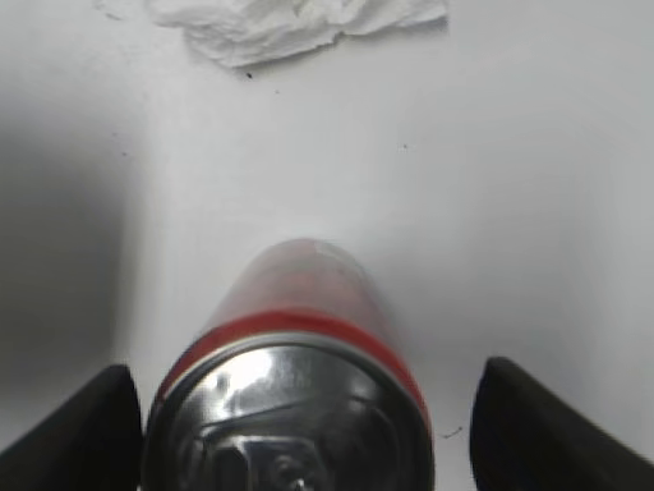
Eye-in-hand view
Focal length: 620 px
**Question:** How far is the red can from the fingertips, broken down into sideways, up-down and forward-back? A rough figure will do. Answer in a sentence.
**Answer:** The gripper-frame move from the fingertips to the red can is 0cm to the left, 1cm down and 1cm back.

